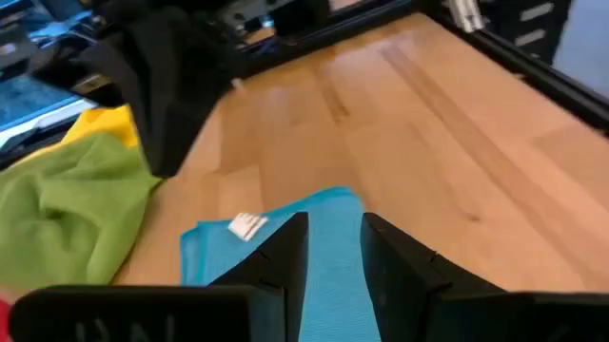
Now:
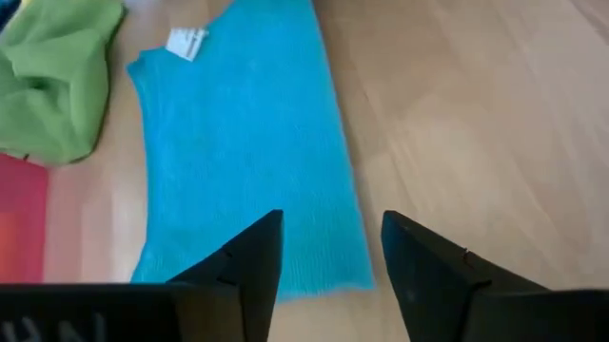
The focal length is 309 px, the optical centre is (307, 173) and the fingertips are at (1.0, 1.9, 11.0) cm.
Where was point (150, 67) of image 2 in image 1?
[204, 237]
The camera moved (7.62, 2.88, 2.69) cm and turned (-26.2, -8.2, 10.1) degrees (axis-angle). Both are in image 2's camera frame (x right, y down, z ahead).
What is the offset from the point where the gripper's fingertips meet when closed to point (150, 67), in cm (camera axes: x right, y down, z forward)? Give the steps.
Same point in image 1: (204, 237)
Lens distortion: small
With the camera's turn undone = (204, 237) rotated by (26.2, 8.2, -10.1) degrees = (252, 107)
Shift in x = 252 - 150 = 102 px
Pixels from centre = 252 - 307 = -55 px
Depth = (focal length * move right - pixels from centre * move ahead) / shift = (309 * 7.62 - (-55) * 2.69) / 102 = (2354.58 - (-147.95)) / 102 = 2502.53 / 102 = 24.5 cm
Right of the camera = (x - centre x) * depth / focal length = (150 - 307) * 24.5 / 309 = -12.4 cm
Down from the camera = (y - centre y) * depth / focal length = (67 - 173) * 24.5 / 309 = -8.4 cm
From the fingertips = (right, down, depth) - fingertips = (-12.4, -8.4, 24.5) - (1.0, 1.9, 11.0) = (-13.4, -10.3, 13.5) cm
Would the fingertips close on that exact spot? no
